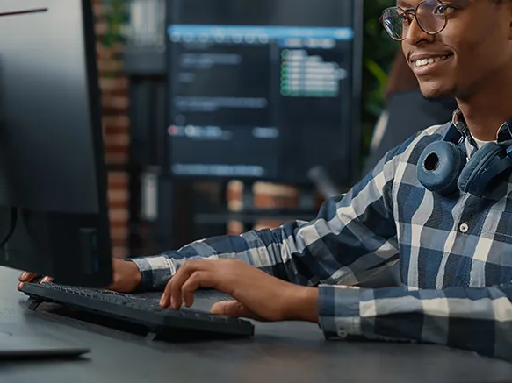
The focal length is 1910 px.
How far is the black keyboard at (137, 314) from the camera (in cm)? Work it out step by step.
Edge pixels: (23, 288), (251, 336)
Physical span ~ 29.2 cm
Span in pixels = sqrt((251 - 23)**2 + (336 - 288)**2) = 233 px
Depth = focal length * physical span / span in pixels = 1910 * 29.2 / 233 = 239.4 cm
